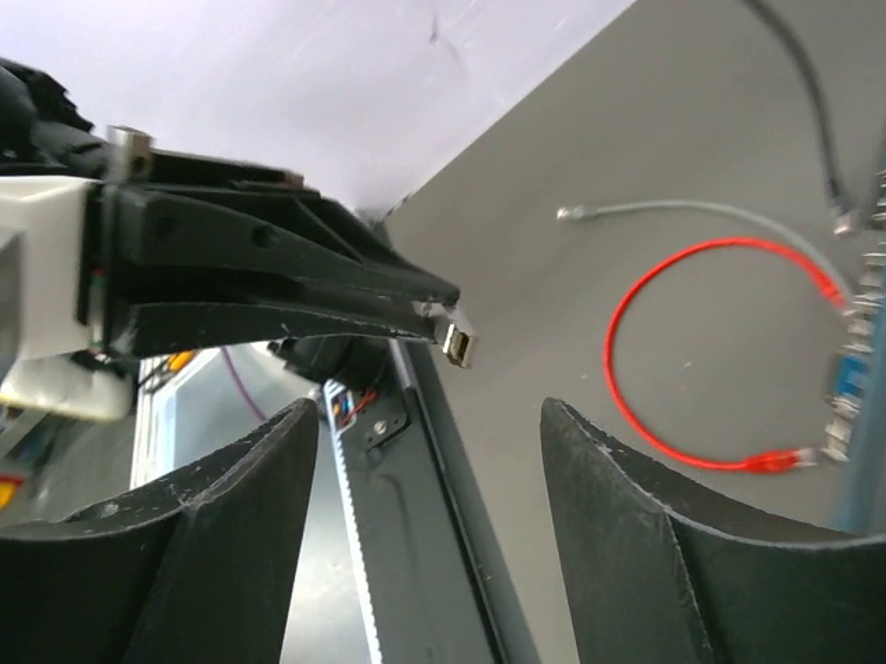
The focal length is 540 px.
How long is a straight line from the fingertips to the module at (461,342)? 6.2 centimeters
